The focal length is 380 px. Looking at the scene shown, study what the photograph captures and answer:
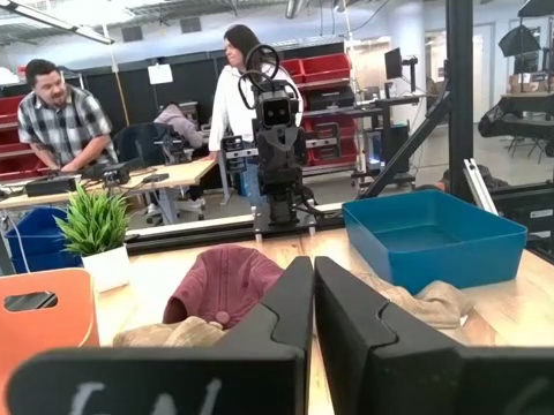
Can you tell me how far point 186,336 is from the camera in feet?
1.14

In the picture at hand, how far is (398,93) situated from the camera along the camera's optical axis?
4.12 metres

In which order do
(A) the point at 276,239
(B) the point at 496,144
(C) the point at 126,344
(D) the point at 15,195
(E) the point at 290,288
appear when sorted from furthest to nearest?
(D) the point at 15,195 → (B) the point at 496,144 → (A) the point at 276,239 → (C) the point at 126,344 → (E) the point at 290,288

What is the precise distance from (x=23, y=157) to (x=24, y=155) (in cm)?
3.4

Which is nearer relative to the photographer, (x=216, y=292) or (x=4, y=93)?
(x=216, y=292)

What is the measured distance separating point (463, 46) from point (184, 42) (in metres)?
4.45

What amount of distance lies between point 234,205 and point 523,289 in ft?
12.29

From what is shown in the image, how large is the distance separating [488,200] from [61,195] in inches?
86.70

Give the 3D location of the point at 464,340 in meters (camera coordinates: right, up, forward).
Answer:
(0.193, -0.137, 0.378)

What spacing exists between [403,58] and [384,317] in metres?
4.62

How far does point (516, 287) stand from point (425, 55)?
426.2 centimetres

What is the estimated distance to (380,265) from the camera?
0.52m

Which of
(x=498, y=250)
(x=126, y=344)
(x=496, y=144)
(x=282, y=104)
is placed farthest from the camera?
(x=496, y=144)

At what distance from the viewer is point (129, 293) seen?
595 mm

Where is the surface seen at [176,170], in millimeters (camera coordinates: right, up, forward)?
(-627, 233, 2330)

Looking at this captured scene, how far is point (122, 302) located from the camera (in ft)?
1.86

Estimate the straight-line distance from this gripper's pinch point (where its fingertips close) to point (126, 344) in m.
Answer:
0.33

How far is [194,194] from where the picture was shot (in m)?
3.86

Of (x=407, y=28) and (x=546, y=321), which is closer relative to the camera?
(x=546, y=321)

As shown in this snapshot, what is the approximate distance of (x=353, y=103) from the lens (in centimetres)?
420.5

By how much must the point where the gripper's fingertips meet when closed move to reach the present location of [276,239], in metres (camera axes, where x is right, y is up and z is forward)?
(-0.012, -0.043, 0.637)

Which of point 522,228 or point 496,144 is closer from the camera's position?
point 522,228

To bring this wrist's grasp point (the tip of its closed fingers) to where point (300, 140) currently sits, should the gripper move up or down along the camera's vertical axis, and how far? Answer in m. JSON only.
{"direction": "up", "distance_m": 0.125}

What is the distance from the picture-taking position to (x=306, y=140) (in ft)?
1.96

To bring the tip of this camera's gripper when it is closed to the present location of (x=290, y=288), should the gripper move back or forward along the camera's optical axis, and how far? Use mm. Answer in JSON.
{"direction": "back", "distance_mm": 27}

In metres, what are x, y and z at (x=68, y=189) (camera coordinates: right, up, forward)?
(-1.229, 0.106, 2.203)

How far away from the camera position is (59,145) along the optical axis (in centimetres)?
250.9
